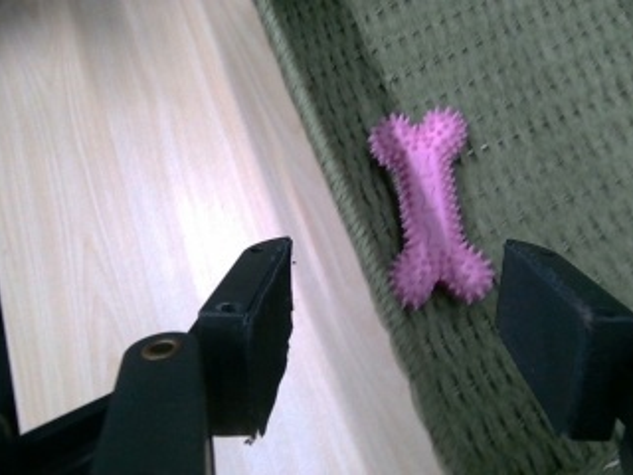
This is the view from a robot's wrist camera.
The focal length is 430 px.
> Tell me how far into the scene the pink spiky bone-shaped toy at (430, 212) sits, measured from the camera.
23.6 cm
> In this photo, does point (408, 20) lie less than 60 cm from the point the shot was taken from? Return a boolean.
True
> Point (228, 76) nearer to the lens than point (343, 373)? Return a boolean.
False
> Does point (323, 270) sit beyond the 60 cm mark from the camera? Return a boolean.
False
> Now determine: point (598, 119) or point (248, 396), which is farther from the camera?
Point (598, 119)
